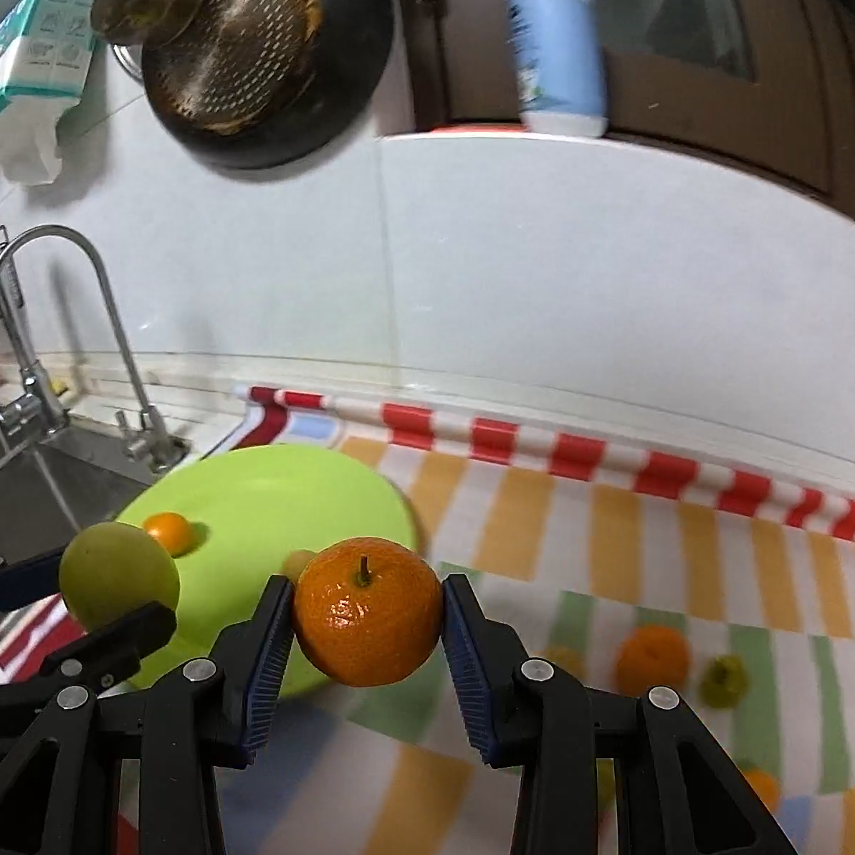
From the camera's view, which side of the big yellow fruit at (111, 570) faces away from the small orange fruit at (366, 603), right or left, so a sideways reach there won't hit the small orange fruit at (366, 603)?
left
Is it true that the big yellow fruit at (111, 570) is anywhere but the right half of the image?
yes
Which direction, left or right, would a camera pan that heads away from the lime green plate at (259, 503)?
right
